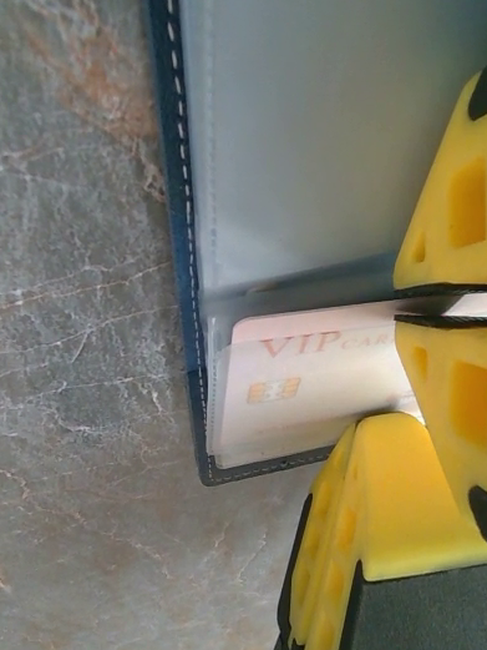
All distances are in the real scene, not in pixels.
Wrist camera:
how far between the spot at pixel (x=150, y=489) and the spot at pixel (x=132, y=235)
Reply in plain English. The straight-line distance between the spot at pixel (x=150, y=489) and the spot at pixel (x=132, y=235) is 9.6cm.
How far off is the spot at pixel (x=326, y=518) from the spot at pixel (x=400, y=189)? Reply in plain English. The direct distance between the spot at pixel (x=400, y=189) and the spot at pixel (x=326, y=518) works out to 9.1cm.
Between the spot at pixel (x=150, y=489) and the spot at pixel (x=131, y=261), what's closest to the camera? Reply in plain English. Of the spot at pixel (x=131, y=261) and the spot at pixel (x=150, y=489), the one nearer the lens is the spot at pixel (x=131, y=261).
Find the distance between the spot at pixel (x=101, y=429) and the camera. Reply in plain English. The z-distance from the camera to the spot at pixel (x=101, y=429) is 12.0cm.
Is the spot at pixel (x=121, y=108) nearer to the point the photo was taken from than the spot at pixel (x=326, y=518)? yes
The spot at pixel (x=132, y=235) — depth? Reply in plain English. The distance from the camera to the spot at pixel (x=132, y=235) is 8.1cm.
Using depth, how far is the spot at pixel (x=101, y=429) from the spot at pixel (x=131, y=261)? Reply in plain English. The distance from the spot at pixel (x=101, y=429) to the spot at pixel (x=131, y=261) is 5.3cm.
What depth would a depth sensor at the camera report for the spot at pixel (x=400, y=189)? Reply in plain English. Seen from the camera, the spot at pixel (x=400, y=189) lies at a depth of 8.5cm.
